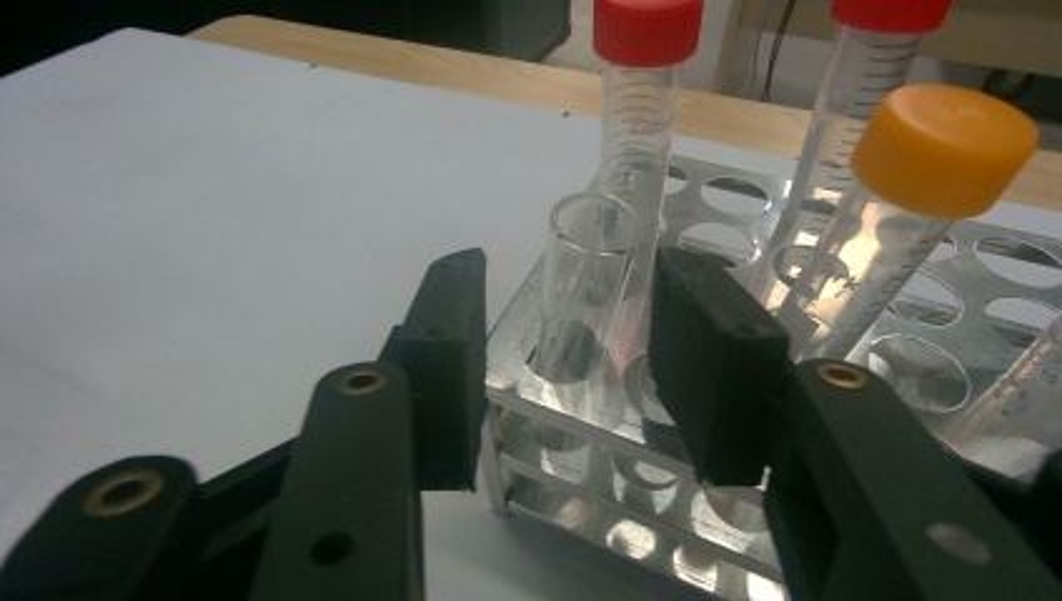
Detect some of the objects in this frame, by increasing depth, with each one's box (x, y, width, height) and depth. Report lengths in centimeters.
orange-capped plastic tube: [852, 85, 185, 133]; 7.5 cm
clear glass test tube: [776, 85, 261, 273]; 7.6 cm
clear glass test tube: [937, 316, 125, 165]; 10.0 cm
clear glass test tube: [734, 0, 215, 311]; 11.0 cm
metal test tube rack: [483, 158, 579, 440]; 12.7 cm

